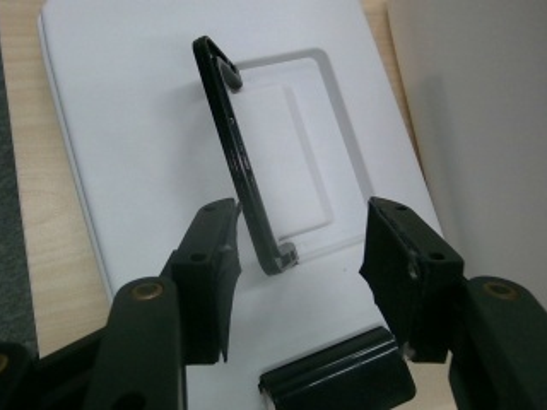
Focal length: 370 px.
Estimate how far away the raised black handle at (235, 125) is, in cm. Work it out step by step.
True size ≈ 10.3 cm
Opposite edges: (207, 38), (282, 271)
Apparent size = √((282 - 207)² + (271 - 38)²) = 245 px
Distance = focal length × true size / apparent size = 370 × 10.3 / 245 = 15.6 cm
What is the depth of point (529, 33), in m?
0.149
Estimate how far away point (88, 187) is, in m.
0.175
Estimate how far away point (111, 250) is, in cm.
17.4
